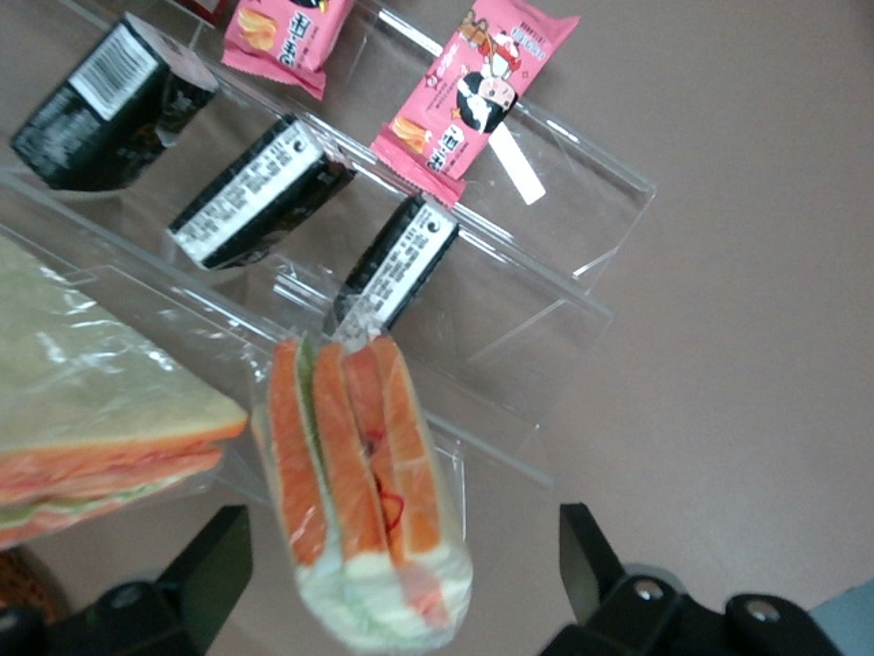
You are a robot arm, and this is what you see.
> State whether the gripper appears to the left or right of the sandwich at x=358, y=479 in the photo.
right
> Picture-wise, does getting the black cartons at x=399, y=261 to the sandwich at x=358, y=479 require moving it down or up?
down
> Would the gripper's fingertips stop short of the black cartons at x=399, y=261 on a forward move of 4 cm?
yes
